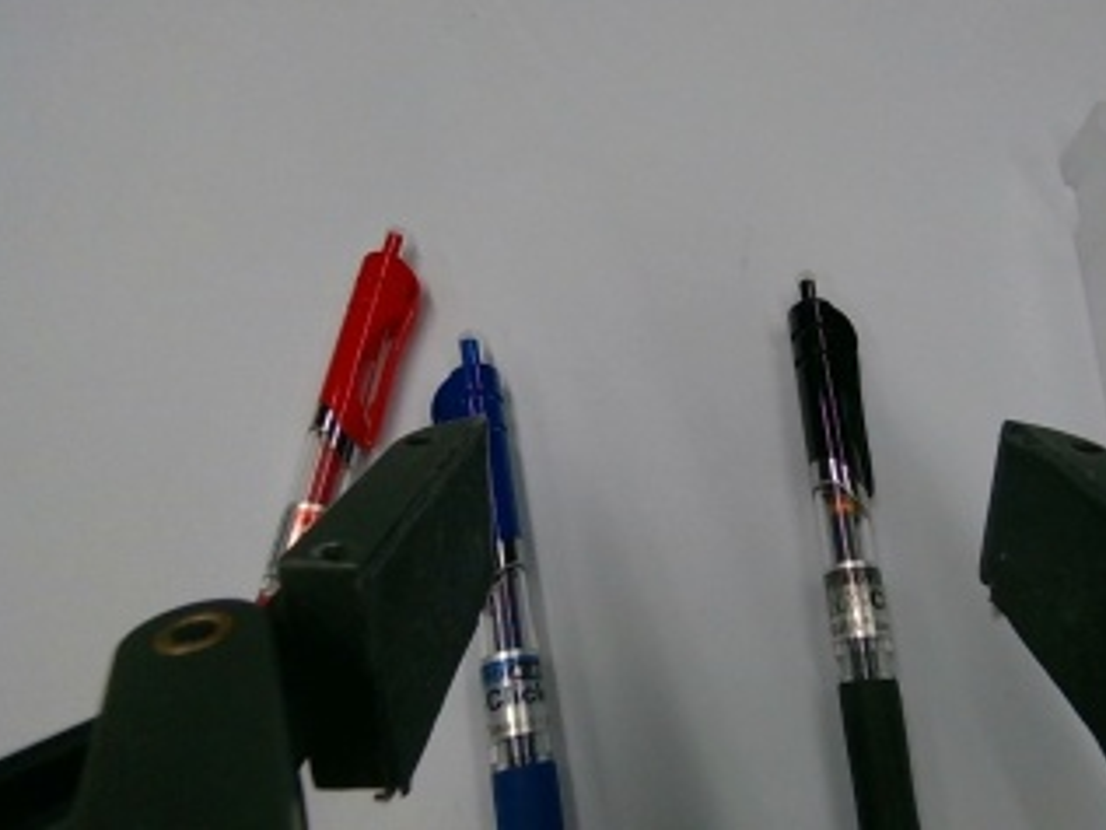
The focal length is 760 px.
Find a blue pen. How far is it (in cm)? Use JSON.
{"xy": [523, 768], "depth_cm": 13.5}
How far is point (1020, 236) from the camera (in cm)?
21.2
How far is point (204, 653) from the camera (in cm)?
6.2
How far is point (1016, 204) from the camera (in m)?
0.217
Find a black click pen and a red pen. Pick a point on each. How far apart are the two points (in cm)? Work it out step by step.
Black click pen: pixel (820, 330), depth ~ 18.3 cm
Red pen: pixel (379, 323), depth ~ 17.8 cm
Offset in the image plane ~ 10.5 cm
Depth offset = 18.3 - 17.8 = 0.5 cm
Distance = sqrt(offset in the image plane**2 + depth offset**2) = sqrt(10.5**2 + 0.5**2) = 10.5 cm
